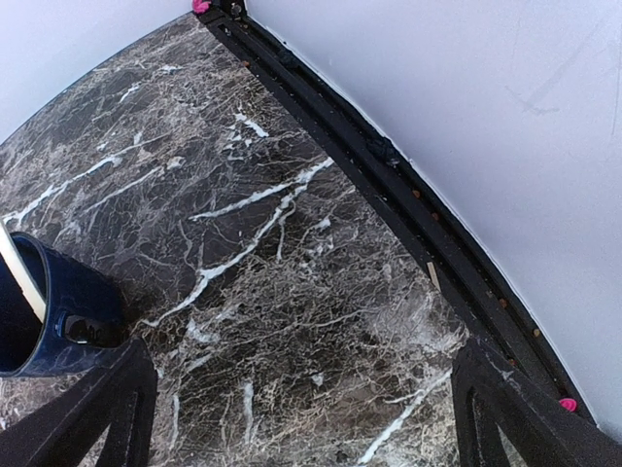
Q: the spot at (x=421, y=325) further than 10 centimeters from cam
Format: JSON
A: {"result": true}
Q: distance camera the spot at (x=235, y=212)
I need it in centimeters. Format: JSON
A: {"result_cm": 24.2}
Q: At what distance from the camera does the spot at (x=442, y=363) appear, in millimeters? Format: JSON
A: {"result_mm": 195}
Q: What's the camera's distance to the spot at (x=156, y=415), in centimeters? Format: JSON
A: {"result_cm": 19.4}
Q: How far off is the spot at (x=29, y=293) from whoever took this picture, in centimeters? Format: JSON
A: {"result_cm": 16.7}
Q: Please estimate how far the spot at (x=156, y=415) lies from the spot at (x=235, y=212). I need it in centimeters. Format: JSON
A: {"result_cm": 15.9}
